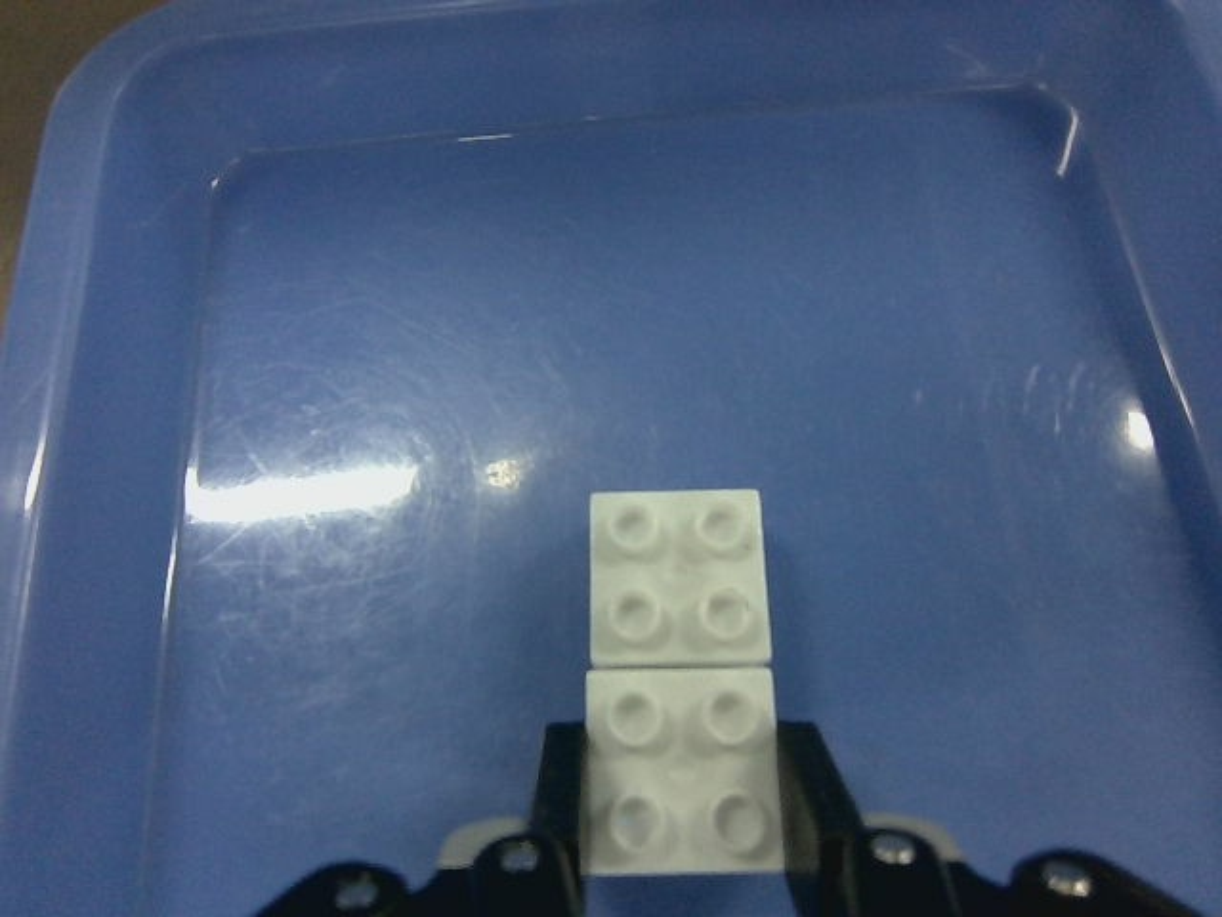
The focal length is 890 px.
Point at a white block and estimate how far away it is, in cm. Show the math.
Location: (680, 575)
Edge pixels: (678, 492), (680, 666)
Span in the image = sqrt((680 - 678)^2 + (666 - 492)^2) = 174 px
True span ≈ 3.2 cm
Distance = focal length * true span / span in the image = 890 * 3.2 / 174 = 16.4 cm
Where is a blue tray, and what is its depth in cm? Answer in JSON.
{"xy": [117, 383], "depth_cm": 18.3}
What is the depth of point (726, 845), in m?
0.140
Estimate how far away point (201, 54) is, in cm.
20.5
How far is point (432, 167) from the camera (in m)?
0.223
